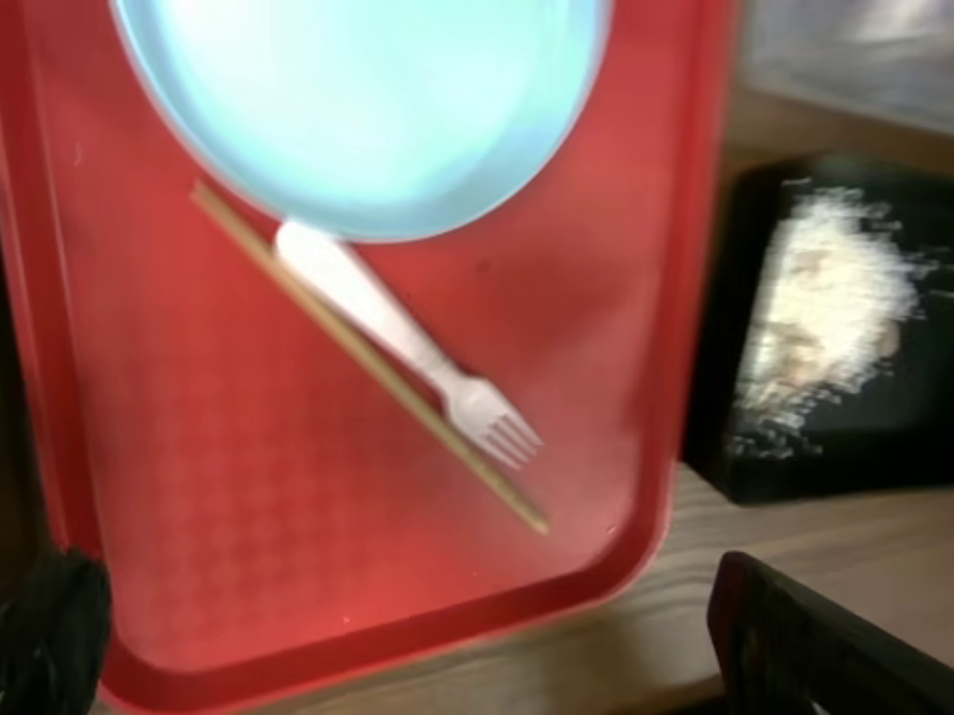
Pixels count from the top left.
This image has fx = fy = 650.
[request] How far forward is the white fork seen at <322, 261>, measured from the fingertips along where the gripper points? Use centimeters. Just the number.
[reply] 17.6
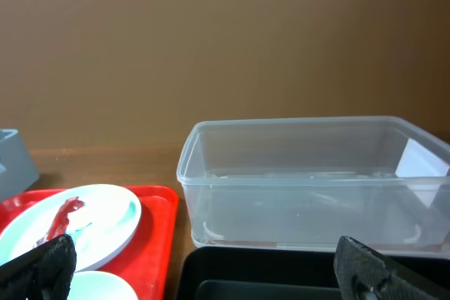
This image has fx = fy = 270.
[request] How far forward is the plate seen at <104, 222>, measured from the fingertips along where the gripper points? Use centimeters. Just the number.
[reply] 23.5
